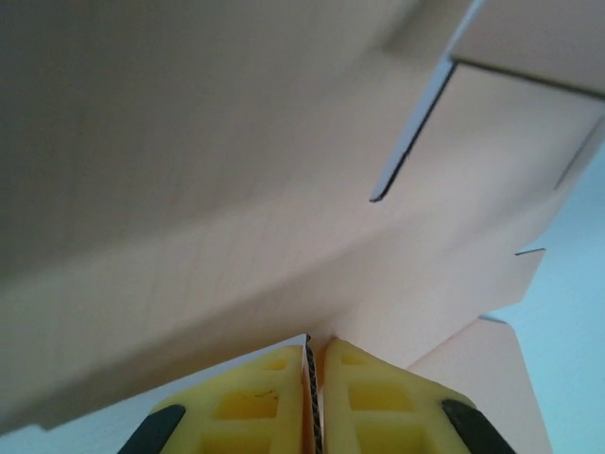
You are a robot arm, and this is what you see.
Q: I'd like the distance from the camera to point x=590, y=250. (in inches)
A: 10.3 inches
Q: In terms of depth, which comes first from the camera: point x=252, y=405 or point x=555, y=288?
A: point x=252, y=405
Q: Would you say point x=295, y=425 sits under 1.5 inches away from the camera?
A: no
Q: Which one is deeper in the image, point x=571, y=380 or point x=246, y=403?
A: point x=571, y=380
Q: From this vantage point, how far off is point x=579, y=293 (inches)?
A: 9.7 inches
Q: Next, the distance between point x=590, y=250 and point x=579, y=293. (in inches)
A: 1.4 inches
